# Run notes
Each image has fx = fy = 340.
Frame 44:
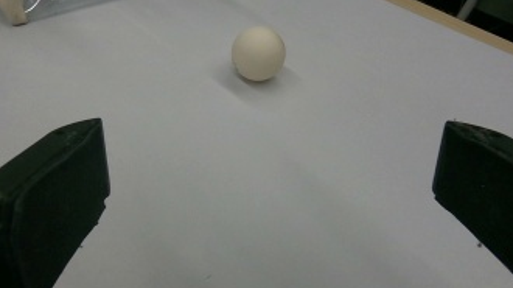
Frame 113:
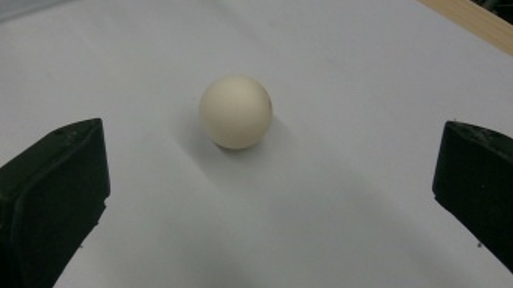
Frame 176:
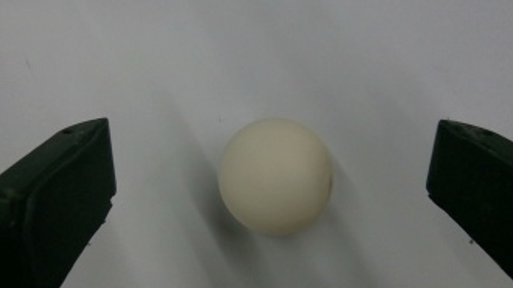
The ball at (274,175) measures 38 mm across.
